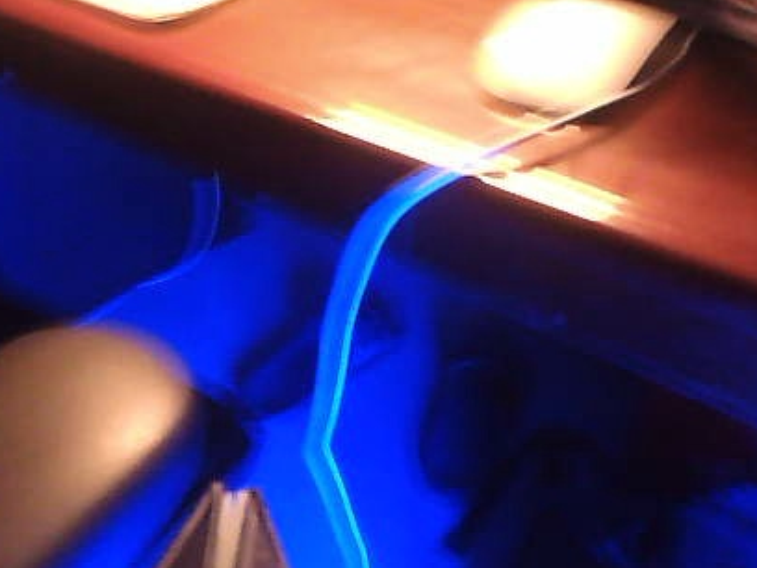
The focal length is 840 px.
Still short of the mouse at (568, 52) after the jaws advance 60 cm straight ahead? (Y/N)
N.

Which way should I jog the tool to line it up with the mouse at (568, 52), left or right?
right

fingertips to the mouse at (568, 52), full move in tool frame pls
12.5 cm to the right / 6.7 cm down / 30.8 cm forward.

